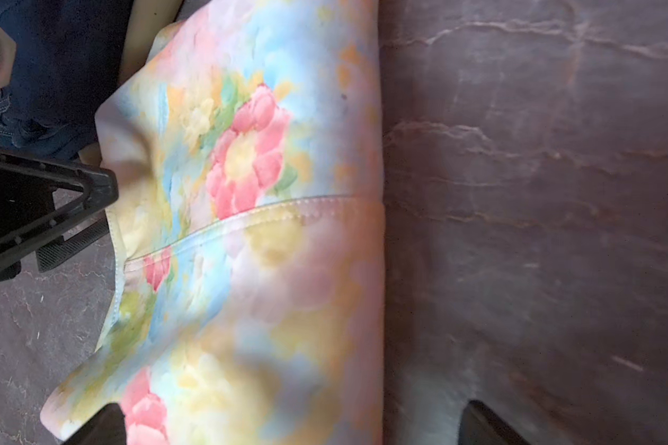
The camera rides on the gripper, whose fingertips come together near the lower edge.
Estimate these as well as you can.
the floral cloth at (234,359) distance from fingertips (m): 0.028
